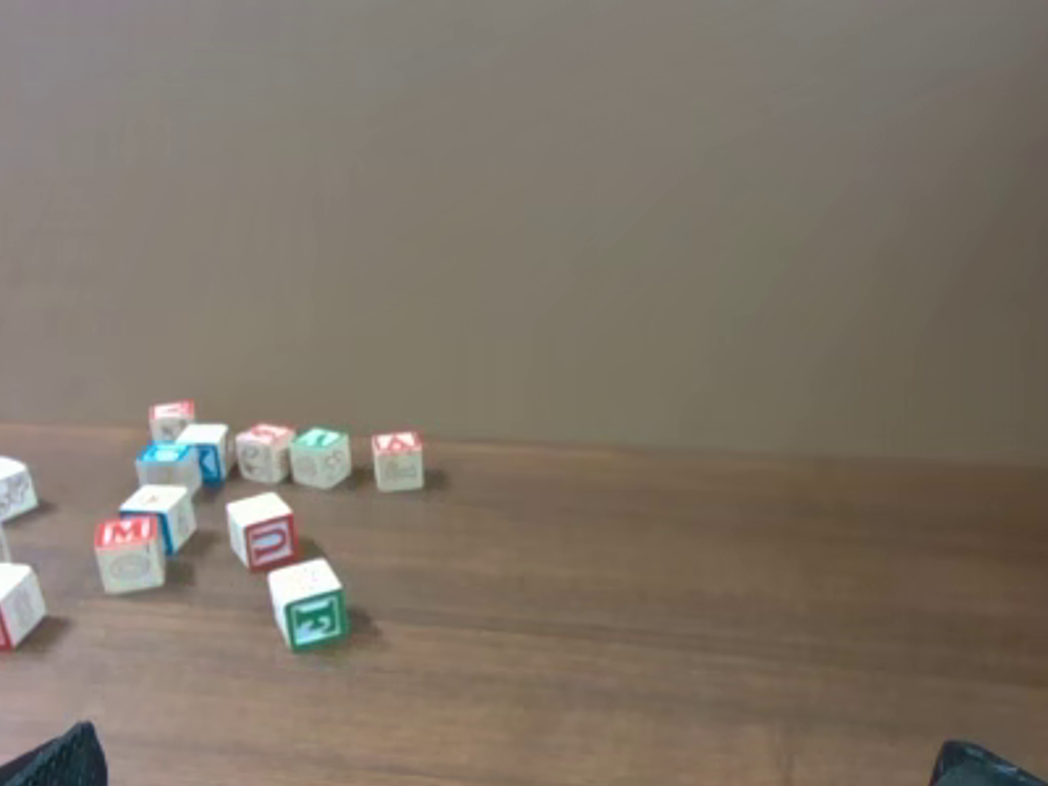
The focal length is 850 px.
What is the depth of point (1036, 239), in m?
0.537
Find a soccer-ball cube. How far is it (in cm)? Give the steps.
Position in the image: (132, 535)
Endpoints: (124, 516), (136, 589)
Apparent size = √((136 - 124)² + (589 - 516)²) = 74 px
True size ≈ 4.0 cm
Depth = focal length × true size / apparent size = 850 × 4.0 / 74 = 45.9 cm
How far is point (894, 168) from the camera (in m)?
0.529
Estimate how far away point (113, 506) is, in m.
0.549
